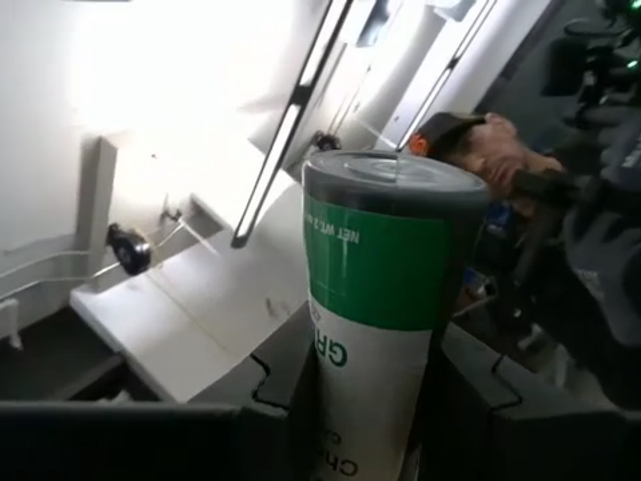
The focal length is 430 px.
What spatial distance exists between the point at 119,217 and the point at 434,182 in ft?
10.450

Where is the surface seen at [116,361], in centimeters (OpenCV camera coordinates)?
(-144.7, 85.8, 304.0)

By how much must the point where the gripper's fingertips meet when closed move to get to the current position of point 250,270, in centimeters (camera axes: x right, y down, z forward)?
(-56.2, 21.6, 329.4)

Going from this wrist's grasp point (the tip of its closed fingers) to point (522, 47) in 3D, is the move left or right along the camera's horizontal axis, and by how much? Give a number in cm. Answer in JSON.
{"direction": "right", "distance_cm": 200.9}

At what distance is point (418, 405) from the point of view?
0.082m

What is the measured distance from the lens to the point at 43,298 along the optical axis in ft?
9.585

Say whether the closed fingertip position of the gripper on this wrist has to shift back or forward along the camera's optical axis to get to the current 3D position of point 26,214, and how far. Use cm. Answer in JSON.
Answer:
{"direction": "forward", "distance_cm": 226.3}

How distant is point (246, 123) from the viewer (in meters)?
3.308

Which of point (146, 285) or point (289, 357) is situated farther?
point (146, 285)

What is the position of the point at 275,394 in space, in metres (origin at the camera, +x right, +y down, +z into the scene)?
(-0.006, 0.022, 0.061)

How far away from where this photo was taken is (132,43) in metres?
2.178

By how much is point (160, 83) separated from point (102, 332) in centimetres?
179.7

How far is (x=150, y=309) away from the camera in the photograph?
3.160 metres

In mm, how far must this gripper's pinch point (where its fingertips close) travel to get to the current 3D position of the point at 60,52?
2342

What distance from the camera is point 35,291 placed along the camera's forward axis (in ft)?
9.281

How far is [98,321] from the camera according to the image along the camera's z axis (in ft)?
10.082

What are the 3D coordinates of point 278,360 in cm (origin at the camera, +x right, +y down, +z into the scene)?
(-0.7, 2.0, 7.2)

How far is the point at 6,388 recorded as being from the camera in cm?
273.4

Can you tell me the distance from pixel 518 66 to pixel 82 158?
13.336 ft

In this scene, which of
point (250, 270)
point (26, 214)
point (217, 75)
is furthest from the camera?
point (250, 270)

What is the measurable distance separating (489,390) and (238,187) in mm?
3341

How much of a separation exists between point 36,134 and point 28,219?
0.565 m

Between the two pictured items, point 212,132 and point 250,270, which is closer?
point 212,132

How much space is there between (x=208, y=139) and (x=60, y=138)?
1058 millimetres

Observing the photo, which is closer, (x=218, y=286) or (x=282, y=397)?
(x=282, y=397)

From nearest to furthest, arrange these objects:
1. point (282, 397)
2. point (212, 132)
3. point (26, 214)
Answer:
1. point (282, 397)
2. point (26, 214)
3. point (212, 132)

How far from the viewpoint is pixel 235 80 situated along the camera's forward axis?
2.909 meters
